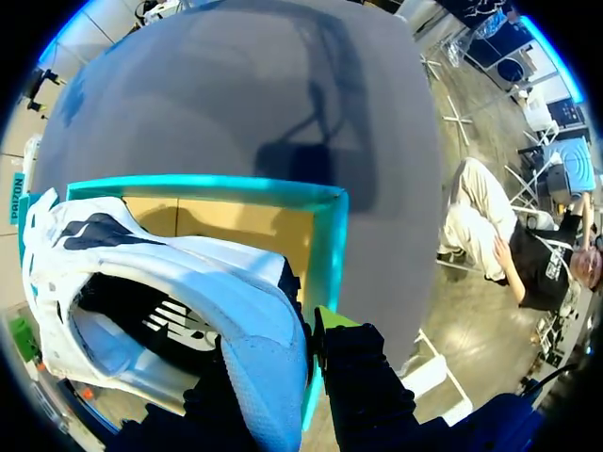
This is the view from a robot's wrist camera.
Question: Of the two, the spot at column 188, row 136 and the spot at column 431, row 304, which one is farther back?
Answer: the spot at column 431, row 304

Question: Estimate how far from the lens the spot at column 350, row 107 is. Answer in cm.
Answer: 28.2 cm

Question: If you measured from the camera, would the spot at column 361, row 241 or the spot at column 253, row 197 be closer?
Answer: the spot at column 253, row 197

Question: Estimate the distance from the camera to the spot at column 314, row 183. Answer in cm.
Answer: 28.5 cm

